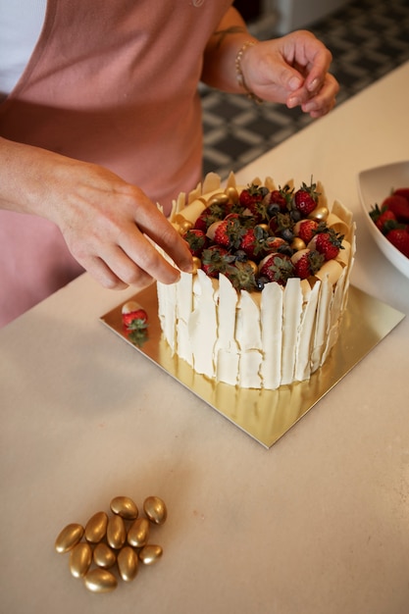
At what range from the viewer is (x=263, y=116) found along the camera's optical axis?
291cm

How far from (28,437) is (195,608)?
31 centimetres

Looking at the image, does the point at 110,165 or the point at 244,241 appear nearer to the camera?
the point at 244,241

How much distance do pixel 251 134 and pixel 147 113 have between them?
73.6 inches

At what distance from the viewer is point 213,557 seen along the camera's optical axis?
64 centimetres

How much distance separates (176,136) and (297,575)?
2.69 ft

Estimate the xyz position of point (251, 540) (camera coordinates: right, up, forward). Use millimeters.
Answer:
(54, -270, 656)

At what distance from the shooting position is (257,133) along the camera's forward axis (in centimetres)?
279

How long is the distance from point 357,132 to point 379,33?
2.77 metres

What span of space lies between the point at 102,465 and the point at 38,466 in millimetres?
81

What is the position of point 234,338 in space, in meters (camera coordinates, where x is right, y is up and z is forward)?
(0.04, -0.04, 0.77)

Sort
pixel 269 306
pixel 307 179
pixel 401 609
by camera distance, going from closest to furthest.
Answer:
pixel 401 609 → pixel 269 306 → pixel 307 179

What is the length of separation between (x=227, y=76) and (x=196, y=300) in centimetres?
61

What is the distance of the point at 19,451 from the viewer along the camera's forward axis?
2.43 ft

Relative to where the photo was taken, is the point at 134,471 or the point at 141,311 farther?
the point at 141,311

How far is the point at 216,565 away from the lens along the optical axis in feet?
2.09

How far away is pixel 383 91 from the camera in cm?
148

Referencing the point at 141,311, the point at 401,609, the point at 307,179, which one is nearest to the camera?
the point at 401,609

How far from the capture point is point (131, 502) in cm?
67

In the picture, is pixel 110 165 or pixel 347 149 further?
pixel 347 149

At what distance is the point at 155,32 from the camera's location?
93 cm

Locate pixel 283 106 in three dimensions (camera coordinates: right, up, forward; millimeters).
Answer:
(416, 1050, 2982)

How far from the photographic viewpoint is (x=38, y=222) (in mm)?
1036
